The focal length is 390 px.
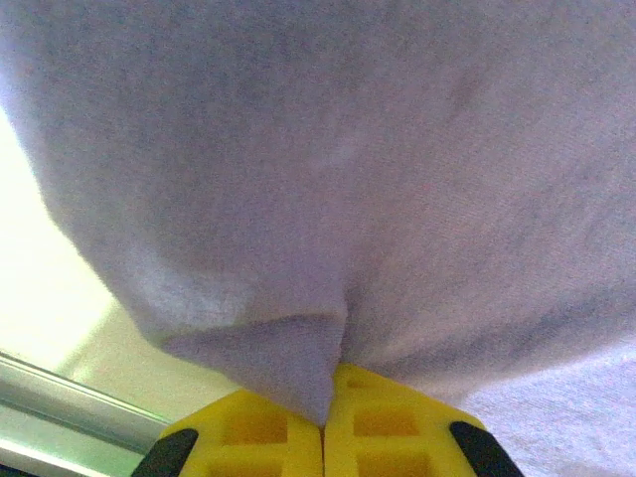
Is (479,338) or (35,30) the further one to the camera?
(479,338)

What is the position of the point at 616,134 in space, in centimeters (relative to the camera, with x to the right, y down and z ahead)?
(5.0, -1.7, 6.5)

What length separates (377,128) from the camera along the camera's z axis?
0.07 meters

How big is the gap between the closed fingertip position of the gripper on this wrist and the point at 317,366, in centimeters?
1.9

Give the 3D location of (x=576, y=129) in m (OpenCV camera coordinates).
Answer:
(0.044, -0.018, 0.066)

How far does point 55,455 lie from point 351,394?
9.3 centimetres

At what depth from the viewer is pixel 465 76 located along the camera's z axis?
6.3cm

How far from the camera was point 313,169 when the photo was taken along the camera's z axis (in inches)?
2.74

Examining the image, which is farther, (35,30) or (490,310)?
(490,310)

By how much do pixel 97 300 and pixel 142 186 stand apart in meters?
0.03

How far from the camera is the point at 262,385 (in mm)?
75

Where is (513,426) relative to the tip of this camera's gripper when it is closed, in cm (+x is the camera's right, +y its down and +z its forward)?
(4.9, 1.4, 0.8)

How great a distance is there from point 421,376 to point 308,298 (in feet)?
0.11

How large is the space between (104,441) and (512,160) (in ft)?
0.40

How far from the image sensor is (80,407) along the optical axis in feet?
0.34

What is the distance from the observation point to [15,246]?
0.267 ft

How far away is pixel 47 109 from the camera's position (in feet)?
0.21

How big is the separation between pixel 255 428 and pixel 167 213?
0.141 feet

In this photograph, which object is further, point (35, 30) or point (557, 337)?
point (557, 337)

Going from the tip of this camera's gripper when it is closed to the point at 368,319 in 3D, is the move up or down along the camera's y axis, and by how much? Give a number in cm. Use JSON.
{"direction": "up", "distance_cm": 1.7}

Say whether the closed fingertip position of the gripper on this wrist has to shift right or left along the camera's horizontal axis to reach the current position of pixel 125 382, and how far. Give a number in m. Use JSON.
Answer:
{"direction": "left", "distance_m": 0.050}

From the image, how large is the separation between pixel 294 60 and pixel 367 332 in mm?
56

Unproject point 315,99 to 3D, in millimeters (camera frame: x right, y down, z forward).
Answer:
(-1, -23, 64)

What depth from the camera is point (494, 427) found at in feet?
0.33

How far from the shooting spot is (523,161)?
6.9 centimetres
